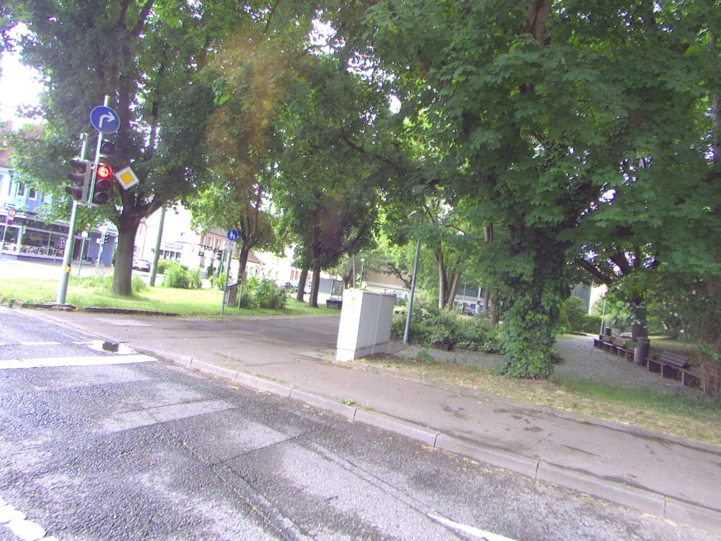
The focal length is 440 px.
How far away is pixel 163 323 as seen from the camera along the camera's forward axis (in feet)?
37.8

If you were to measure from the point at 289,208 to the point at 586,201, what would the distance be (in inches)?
825

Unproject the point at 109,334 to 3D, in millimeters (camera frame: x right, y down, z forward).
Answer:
(-4665, 1159, 8524)

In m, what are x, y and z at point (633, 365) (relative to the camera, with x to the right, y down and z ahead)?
(10.57, 3.55, 16.58)

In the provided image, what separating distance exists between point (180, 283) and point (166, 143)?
20.1 m

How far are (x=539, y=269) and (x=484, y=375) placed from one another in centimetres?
222

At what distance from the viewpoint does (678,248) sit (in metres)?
5.91

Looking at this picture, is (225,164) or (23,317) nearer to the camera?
(23,317)

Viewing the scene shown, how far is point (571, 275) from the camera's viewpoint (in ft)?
26.5

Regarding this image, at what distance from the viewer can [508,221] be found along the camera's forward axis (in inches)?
282

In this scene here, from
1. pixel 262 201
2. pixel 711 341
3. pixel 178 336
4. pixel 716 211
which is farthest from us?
pixel 262 201

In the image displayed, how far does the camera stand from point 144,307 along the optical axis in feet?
44.6

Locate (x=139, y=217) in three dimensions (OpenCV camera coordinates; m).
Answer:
(-7.64, -1.76, 15.87)

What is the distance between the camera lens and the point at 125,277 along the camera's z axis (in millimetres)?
16002

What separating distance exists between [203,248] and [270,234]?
31.4 meters

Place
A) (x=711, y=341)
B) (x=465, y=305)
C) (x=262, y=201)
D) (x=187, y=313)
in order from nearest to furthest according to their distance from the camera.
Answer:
1. (x=711, y=341)
2. (x=187, y=313)
3. (x=262, y=201)
4. (x=465, y=305)

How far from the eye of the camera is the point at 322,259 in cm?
2659

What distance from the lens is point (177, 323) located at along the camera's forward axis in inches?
474

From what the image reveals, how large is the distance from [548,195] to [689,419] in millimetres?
4070

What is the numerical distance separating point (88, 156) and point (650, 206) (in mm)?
13591

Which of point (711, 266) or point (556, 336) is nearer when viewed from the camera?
point (711, 266)

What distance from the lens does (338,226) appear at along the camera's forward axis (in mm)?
26251

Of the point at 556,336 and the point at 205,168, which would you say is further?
the point at 205,168
